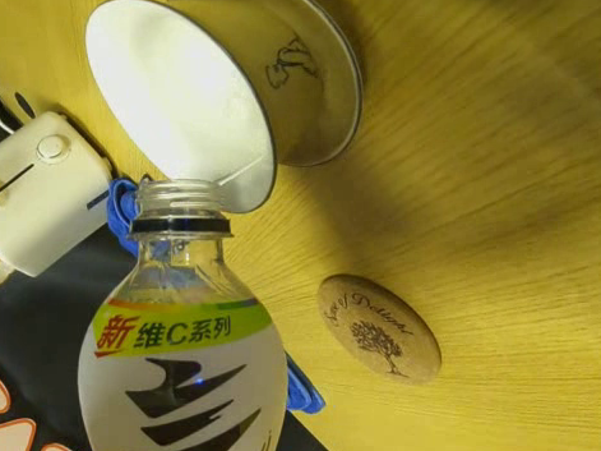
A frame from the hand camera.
1. Range to pixel [213, 234], in centimeters? Say it as you would aloud.
eleven centimetres
2. How far apart, point to point, are pixel [453, 56] and pixel [398, 334], in centimeters? Say it as you would aloud.
seventeen centimetres
3. From the camera, how far is pixel [315, 152], in centimeters? Say it as you would aloud.
fifteen centimetres
4. What's the length of the vector from pixel [315, 152] to pixel [46, 55], in centimeters? Say it as you would aloud.
thirty-one centimetres
5. is pixel [46, 55] nearer to camera compared to pixel [363, 248]
no
6. Given pixel [453, 56] and pixel [398, 334], return the one farther from the camera.
pixel [398, 334]
7. How much distance separates the camera from pixel [157, 341], in centimeters? Say it as you would aloud.
eight centimetres
